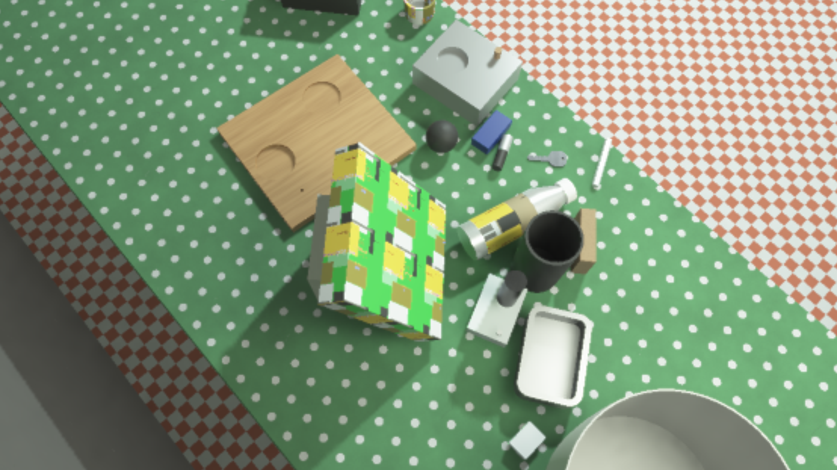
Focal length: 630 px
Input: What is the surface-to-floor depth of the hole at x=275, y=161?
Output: 0.5 centimeters
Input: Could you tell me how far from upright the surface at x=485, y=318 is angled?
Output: 90 deg
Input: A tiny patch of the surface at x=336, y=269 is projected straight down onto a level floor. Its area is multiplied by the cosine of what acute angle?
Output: 33 deg
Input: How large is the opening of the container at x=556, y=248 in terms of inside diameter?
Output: 5.7 centimeters
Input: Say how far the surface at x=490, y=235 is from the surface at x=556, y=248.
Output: 8.4 centimeters
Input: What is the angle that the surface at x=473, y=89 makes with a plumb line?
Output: 90 deg
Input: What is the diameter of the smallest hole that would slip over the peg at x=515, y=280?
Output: 2.4 centimeters
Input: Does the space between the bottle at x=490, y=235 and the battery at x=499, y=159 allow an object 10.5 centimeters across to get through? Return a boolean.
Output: false
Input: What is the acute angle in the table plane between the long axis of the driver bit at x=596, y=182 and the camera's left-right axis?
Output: 70 deg
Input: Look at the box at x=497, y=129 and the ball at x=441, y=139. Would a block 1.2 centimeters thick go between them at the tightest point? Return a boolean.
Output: true
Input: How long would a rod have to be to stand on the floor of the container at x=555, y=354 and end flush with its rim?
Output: 2.5 centimeters
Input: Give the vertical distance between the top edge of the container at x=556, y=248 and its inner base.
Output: 10.8 centimeters
